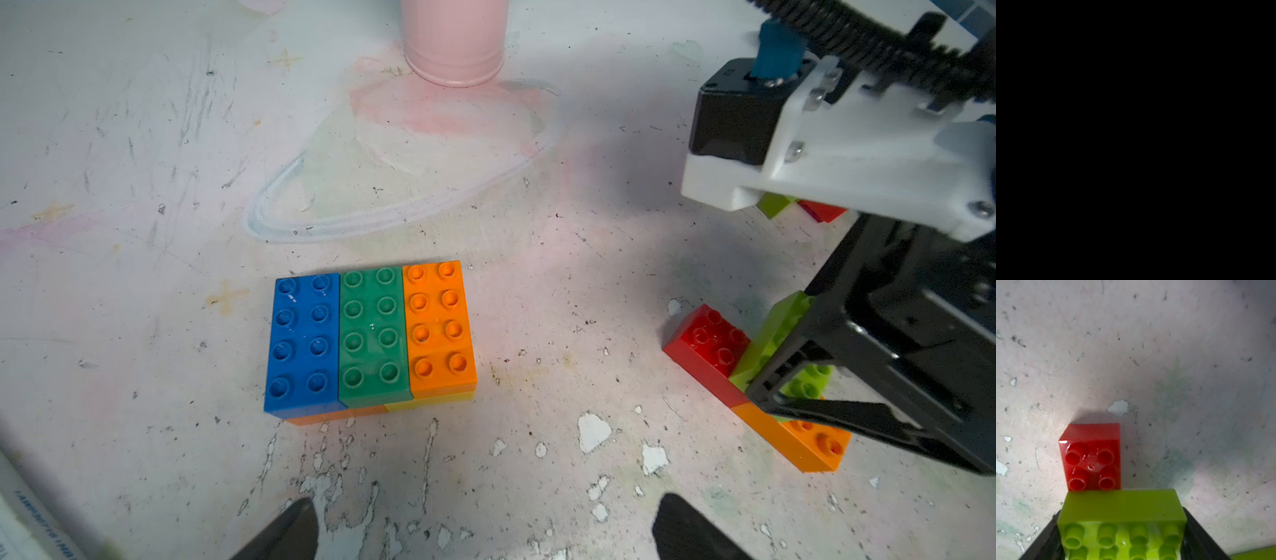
| tool tip to the lime brick @ (1122, 518) | 27 mm |
